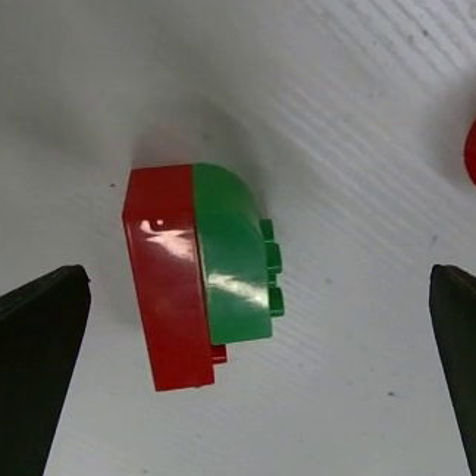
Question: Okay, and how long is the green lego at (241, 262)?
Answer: Judging from the image, the green lego at (241, 262) is about 2.0 inches long.

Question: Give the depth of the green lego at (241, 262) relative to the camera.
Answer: The image puts the green lego at (241, 262) at a depth of 6.4 inches.

